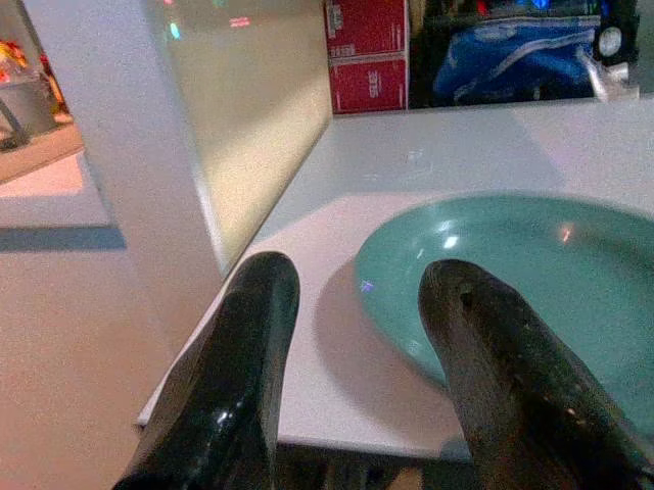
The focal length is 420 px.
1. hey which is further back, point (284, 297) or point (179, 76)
point (179, 76)
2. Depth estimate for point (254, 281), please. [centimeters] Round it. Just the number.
8
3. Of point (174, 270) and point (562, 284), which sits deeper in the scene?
point (174, 270)
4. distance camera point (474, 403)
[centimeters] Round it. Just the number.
7
